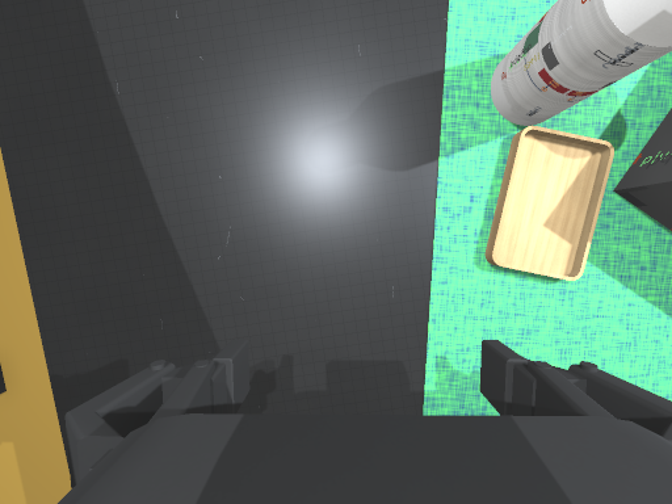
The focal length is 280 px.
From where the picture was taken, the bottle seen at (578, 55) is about 15.0 centimetres away.
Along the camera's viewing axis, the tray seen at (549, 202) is 22.3 centimetres out.
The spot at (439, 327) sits 23.2 centimetres from the camera.
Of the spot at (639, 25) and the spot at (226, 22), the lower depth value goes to the spot at (639, 25).
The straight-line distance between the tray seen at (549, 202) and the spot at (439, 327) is 13.3 centimetres.
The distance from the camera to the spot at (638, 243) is 22.7 centimetres.
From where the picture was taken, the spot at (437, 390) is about 23.5 centimetres away.
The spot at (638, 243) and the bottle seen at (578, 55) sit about 17.1 centimetres from each other.
